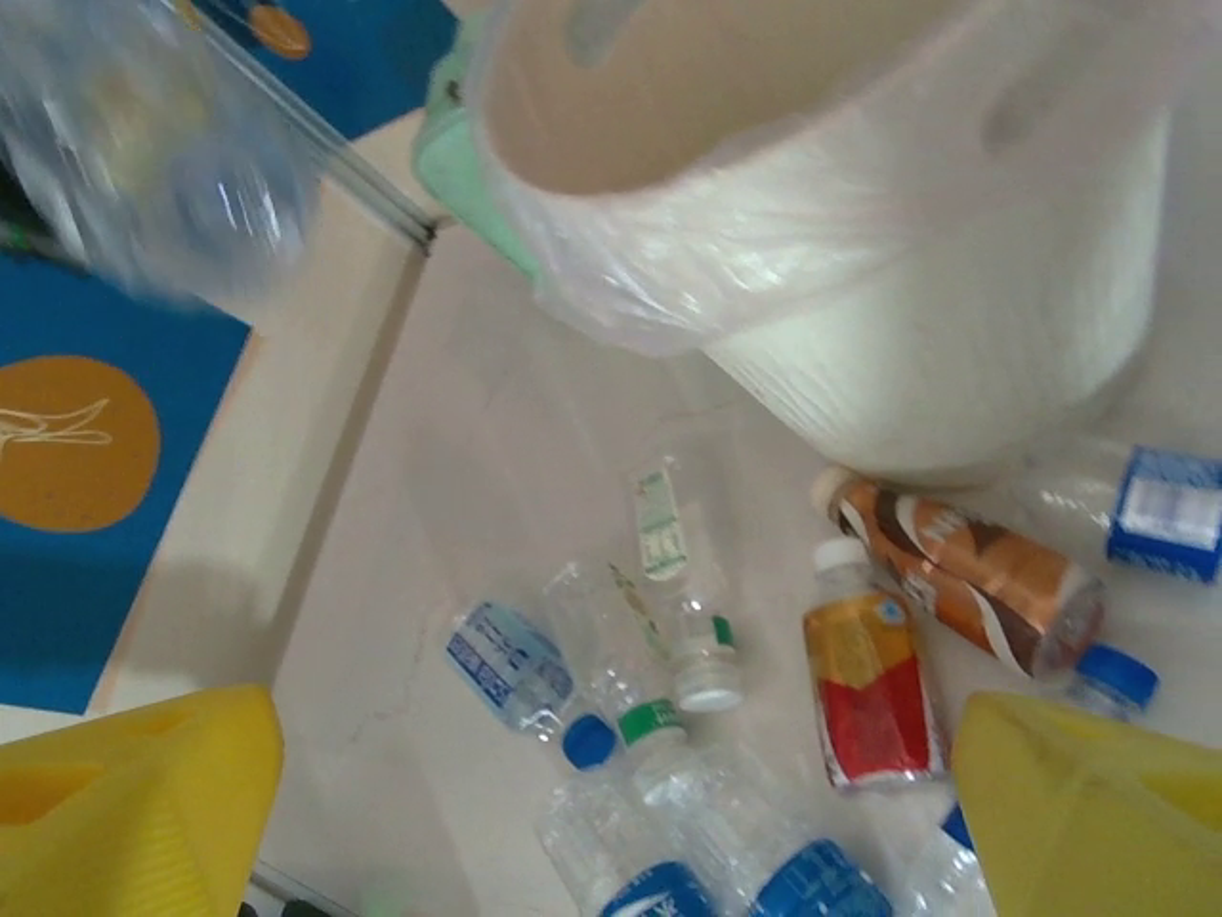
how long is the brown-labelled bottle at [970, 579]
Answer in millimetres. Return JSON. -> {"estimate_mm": 162}
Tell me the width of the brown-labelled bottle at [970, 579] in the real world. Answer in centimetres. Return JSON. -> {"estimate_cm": 5.3}
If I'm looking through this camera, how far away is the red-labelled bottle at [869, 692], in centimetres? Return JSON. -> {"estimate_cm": 36.5}
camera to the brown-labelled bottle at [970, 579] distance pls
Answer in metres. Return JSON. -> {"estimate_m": 0.357}
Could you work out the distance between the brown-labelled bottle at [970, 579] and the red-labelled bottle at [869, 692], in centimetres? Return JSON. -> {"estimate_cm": 7.3}
